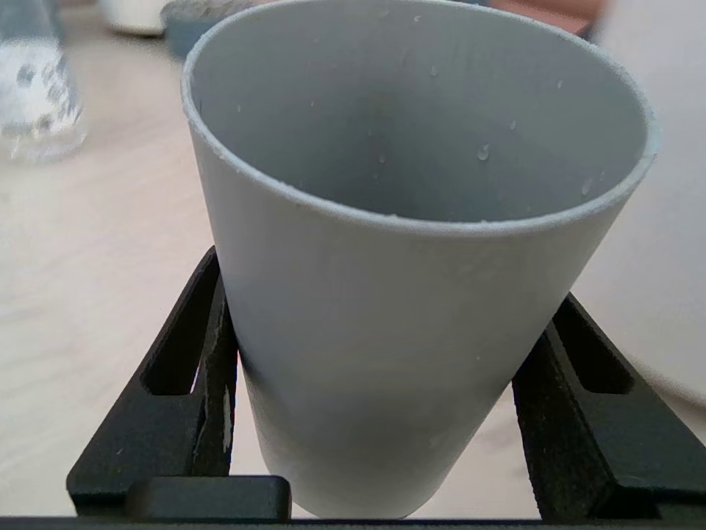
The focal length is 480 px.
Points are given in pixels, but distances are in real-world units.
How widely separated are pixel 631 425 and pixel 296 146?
0.084 metres

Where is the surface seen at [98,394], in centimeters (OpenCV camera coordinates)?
(-12.1, 6.1, 21.9)

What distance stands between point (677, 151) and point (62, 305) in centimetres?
31.1

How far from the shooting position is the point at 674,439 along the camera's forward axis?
7.3 cm

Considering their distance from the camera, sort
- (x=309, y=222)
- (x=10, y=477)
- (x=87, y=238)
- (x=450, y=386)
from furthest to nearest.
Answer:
1. (x=87, y=238)
2. (x=10, y=477)
3. (x=450, y=386)
4. (x=309, y=222)

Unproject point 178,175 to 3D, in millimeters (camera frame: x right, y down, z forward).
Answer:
(-143, -73, 383)

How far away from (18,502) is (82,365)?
0.068 m

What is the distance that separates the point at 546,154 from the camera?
3.73 inches

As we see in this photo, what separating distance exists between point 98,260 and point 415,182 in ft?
0.812

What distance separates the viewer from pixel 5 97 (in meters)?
0.360

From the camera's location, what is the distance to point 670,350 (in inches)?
9.14

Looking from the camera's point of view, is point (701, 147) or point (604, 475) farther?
point (701, 147)

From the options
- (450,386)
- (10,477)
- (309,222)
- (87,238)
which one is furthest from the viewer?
(87,238)

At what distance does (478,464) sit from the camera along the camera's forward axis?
0.208m

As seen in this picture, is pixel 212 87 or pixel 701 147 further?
pixel 701 147

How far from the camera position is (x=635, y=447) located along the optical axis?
0.072 m

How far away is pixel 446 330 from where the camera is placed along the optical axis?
0.064 meters

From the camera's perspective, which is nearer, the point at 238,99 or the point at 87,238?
the point at 238,99

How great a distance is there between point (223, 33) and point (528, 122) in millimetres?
60

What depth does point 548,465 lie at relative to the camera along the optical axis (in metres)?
0.086

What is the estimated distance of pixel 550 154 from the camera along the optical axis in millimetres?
93

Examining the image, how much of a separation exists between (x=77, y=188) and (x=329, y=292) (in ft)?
1.218

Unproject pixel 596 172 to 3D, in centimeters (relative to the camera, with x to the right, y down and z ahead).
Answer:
(4.0, -1.5, 8.1)
